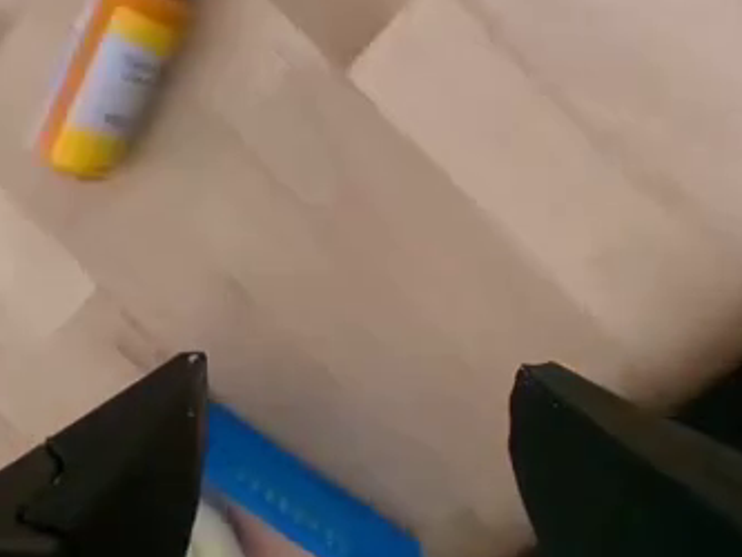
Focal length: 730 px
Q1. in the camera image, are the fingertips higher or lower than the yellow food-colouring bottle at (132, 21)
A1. Lower

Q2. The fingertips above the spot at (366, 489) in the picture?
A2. Yes

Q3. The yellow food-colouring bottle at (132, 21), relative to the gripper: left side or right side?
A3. Left

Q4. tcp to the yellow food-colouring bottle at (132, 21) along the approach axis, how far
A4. 6.8 in

